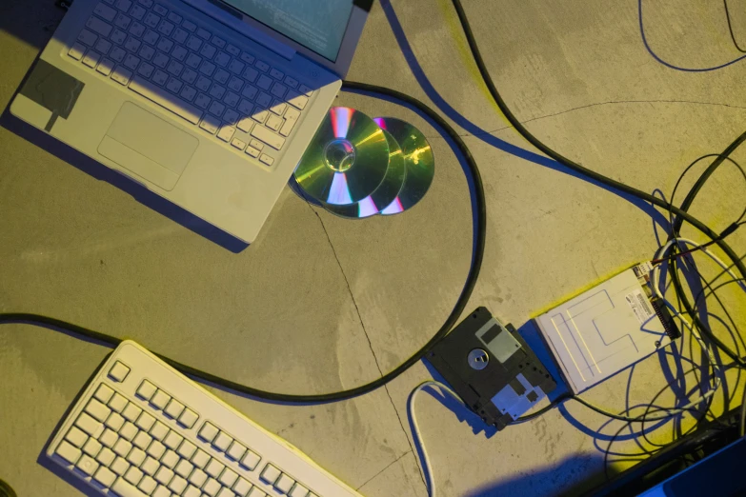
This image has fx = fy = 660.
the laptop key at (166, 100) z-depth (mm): 768
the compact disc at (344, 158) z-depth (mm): 825
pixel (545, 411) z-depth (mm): 824
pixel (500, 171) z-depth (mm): 838
